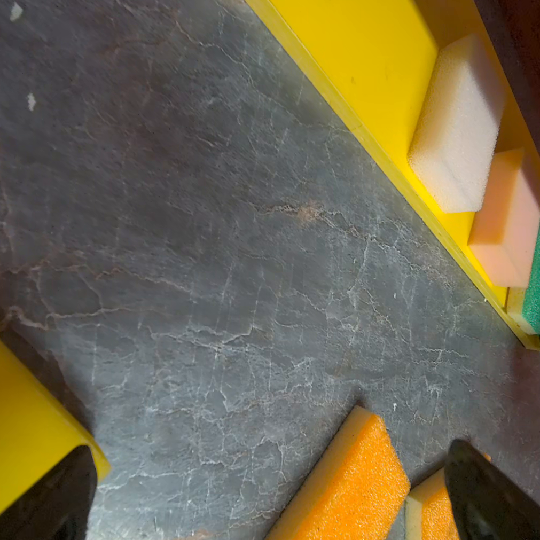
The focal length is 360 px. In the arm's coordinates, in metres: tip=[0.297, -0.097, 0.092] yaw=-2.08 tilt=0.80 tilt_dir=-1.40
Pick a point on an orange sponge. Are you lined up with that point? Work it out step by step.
Orange sponge: pixel (326, 538)
Spot straight below the gripper: (146, 381)
Error right in the picture ≈ 0.093 m
Error up in the picture ≈ -0.097 m
Picture right, in the arm's axes = (cos(yaw), sin(yaw)) = (cos(-2.08), sin(-2.08)) = (-0.487, -0.873)
Picture up, in the arm's axes = (-sin(yaw), cos(yaw)) = (0.873, -0.487)
Move = error right * picture right + error up * picture up = 0.093 * (-0.487, -0.873) + (-0.097) * (0.873, -0.487) = (-0.130, -0.034) m
New position = tip + move = (0.297, -0.097) + (-0.130, -0.034) = (0.167, -0.131) m
Distance to move = sqrt((-0.130)^2 + (-0.034)^2) = 0.134 m
Lined up (within 0.02 m)? 0.134 >= 0.02, so no
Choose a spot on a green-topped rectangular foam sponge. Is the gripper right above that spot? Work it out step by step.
Green-topped rectangular foam sponge: pixel (529, 300)
Spot straight below the gripper: (146, 381)
Error right in the picture ≈ 0.391 m
Error up in the picture ≈ 0.008 m
Picture right, in the arm's axes = (cos(yaw), sin(yaw)) = (cos(-2.08), sin(-2.08)) = (-0.487, -0.873)
Picture up, in the arm's axes = (-sin(yaw), cos(yaw)) = (0.873, -0.487)
Move = error right * picture right + error up * picture up = 0.391 * (-0.487, -0.873) + 0.008 * (0.873, -0.487) = (-0.183, -0.345) m
New position = tip + move = (0.297, -0.097) + (-0.183, -0.345) = (0.114, -0.442) m
Distance to move = sqrt((-0.183)^2 + (-0.345)^2) = 0.391 m
Lined up (within 0.02 m)? 0.391 >= 0.02, so no
